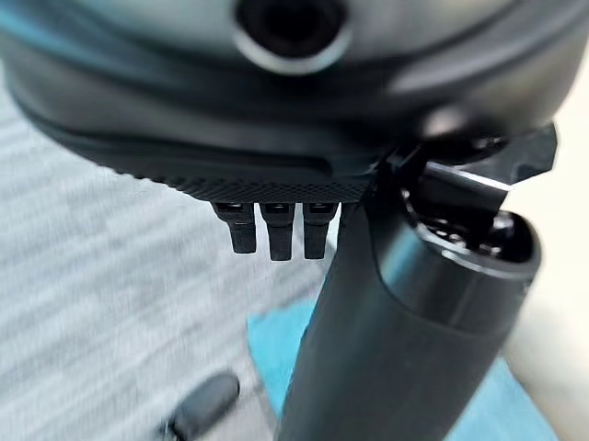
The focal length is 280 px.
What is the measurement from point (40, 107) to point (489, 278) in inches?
3.61

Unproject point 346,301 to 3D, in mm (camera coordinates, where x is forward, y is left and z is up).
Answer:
(73, -10, -19)

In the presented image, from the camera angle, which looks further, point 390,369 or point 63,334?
point 63,334

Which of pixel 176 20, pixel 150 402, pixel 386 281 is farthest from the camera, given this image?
pixel 150 402

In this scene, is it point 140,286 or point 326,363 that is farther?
point 140,286

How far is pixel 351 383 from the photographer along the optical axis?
0.247 ft

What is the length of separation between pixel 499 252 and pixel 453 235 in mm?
11

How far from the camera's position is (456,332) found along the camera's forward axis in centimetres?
5.9

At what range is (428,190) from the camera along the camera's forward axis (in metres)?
0.063

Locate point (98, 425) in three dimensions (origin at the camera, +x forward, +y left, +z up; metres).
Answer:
(0.507, 0.383, -0.357)

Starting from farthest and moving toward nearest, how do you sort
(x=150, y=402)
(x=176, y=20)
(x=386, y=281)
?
(x=150, y=402), (x=386, y=281), (x=176, y=20)

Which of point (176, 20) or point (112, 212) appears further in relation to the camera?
point (112, 212)

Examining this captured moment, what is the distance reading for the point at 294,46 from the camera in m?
0.045

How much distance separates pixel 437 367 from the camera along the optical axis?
0.064 meters

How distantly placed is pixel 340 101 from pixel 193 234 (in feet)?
2.226

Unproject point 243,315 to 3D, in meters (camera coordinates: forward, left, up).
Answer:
(0.624, 0.144, -0.189)

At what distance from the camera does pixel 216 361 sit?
58.5 centimetres

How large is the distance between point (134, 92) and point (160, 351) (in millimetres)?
650

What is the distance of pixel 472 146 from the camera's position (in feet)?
0.199

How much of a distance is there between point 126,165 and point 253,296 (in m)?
0.603

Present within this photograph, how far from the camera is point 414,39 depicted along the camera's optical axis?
0.144 ft

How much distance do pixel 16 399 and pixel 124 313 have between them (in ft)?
0.742

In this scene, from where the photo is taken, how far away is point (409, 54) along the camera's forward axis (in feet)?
0.149
